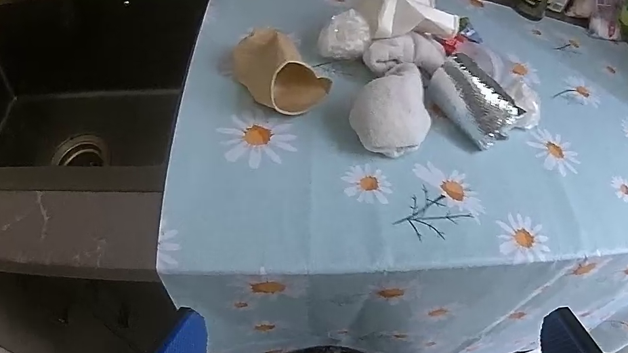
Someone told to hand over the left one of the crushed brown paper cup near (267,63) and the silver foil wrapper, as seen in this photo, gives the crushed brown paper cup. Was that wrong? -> No.
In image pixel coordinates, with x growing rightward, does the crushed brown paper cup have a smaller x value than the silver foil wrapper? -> Yes.
